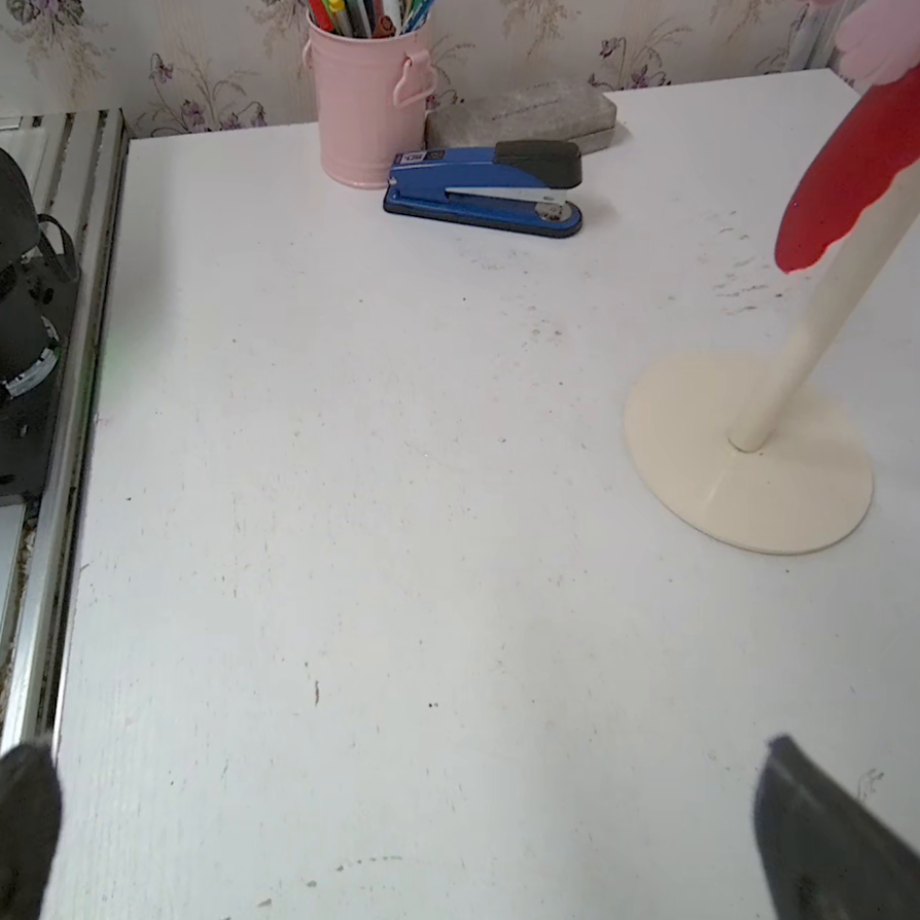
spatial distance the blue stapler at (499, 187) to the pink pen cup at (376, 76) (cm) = 12
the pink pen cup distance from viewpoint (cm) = 51
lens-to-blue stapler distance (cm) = 53
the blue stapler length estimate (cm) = 14
